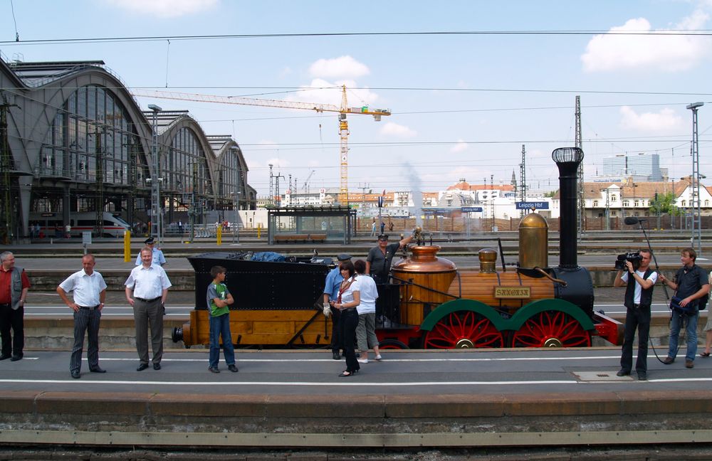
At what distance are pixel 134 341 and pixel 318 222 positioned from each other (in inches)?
1018

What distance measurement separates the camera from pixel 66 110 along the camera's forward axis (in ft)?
181

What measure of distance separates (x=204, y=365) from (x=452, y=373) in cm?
360

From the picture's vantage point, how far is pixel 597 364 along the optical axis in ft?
26.3

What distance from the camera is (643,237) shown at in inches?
1638

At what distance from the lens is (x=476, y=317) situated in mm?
9477

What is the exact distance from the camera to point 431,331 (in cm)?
941

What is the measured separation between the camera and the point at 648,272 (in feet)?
23.6

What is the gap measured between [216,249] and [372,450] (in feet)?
94.0

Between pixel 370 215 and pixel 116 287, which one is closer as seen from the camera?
pixel 116 287

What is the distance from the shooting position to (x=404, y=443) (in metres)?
6.18

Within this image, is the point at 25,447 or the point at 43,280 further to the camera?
the point at 43,280

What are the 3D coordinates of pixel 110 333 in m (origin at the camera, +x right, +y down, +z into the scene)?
(-5.23, 2.19, 11.97)

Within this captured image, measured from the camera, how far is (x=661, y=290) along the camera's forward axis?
19016 millimetres

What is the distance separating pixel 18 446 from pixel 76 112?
58.0 meters

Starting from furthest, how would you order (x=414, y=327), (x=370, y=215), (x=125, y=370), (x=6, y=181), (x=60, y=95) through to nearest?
(x=370, y=215) → (x=60, y=95) → (x=6, y=181) → (x=414, y=327) → (x=125, y=370)

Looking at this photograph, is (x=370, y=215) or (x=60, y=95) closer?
(x=60, y=95)

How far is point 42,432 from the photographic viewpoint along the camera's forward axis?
251 inches

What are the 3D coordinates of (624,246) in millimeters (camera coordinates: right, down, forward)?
(15513, 927, 32562)

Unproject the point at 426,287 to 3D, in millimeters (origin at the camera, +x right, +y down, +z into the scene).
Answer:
(1177, 962, 9445)

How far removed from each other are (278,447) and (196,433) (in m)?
0.92

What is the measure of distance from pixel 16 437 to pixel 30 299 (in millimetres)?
13564

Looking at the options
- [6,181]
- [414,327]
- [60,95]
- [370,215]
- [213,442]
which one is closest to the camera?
[213,442]
